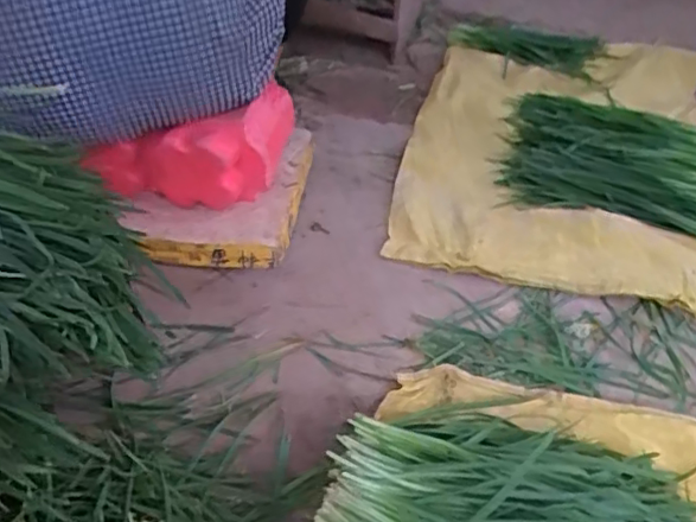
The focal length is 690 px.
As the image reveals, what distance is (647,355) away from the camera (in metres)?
0.914

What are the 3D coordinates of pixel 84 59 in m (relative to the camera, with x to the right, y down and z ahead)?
(-0.280, -0.213, 0.733)

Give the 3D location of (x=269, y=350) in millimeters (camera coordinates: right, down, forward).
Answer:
(-98, 112, 866)

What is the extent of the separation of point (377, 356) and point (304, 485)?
206 millimetres

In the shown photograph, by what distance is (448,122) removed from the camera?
1341 millimetres

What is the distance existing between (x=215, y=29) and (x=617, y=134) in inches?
30.59

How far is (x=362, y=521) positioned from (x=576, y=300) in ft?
1.735

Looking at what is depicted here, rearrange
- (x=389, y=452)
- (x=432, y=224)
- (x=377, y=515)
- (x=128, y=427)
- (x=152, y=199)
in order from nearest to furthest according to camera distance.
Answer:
1. (x=377, y=515)
2. (x=389, y=452)
3. (x=128, y=427)
4. (x=152, y=199)
5. (x=432, y=224)

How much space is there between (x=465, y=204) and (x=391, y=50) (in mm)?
624

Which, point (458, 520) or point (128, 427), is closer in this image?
point (458, 520)

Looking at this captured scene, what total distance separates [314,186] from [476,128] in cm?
37.9

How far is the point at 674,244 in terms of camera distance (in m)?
1.075

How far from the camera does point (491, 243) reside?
41.89 inches

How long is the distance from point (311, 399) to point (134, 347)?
0.294 m

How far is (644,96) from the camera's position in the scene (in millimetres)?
1474

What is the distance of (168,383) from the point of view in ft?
2.668

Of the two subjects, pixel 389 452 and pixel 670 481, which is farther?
pixel 670 481

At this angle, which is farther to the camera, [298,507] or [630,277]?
[630,277]

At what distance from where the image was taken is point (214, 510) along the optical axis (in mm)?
692

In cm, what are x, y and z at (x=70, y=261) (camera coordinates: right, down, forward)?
(-22.7, 0.0, 56.5)

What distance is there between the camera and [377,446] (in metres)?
0.672

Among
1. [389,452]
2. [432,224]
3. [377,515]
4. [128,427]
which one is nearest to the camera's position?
[377,515]

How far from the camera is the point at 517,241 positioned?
1.066 m
